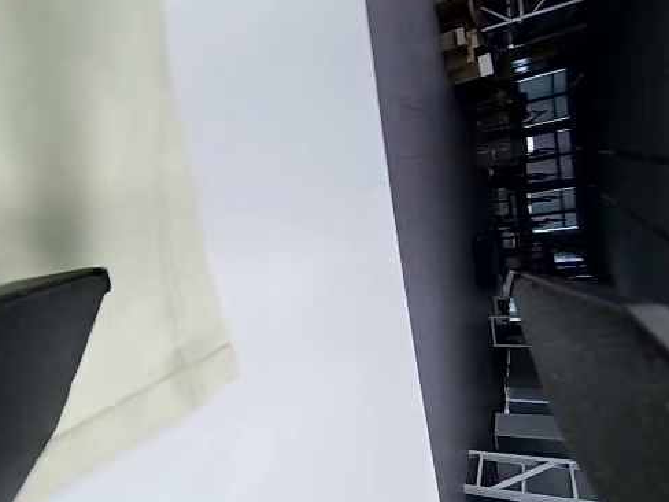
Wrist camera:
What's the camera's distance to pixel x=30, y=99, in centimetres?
11cm
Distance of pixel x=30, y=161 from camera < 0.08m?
No
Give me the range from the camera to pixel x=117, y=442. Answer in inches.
5in
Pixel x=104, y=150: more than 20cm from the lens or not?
No
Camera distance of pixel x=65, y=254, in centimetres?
11cm
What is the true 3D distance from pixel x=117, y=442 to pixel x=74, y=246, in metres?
0.06m
